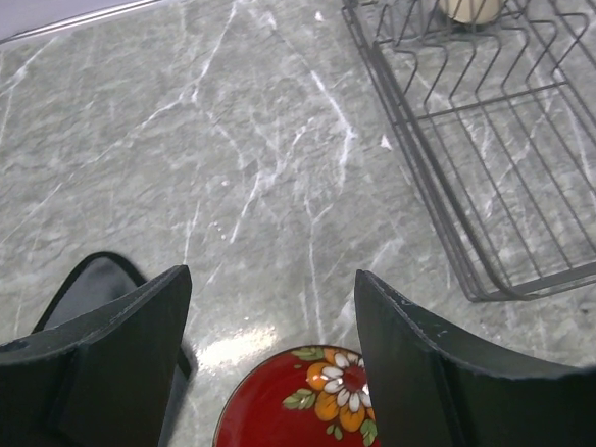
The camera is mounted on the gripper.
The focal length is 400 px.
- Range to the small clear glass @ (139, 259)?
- Small clear glass not visible
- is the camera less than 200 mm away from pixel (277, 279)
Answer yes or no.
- No
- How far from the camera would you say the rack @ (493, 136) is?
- 443 mm
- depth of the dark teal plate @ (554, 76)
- No dark teal plate in view
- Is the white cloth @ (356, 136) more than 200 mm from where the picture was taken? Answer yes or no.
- No white cloth visible
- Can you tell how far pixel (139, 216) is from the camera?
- 405 mm
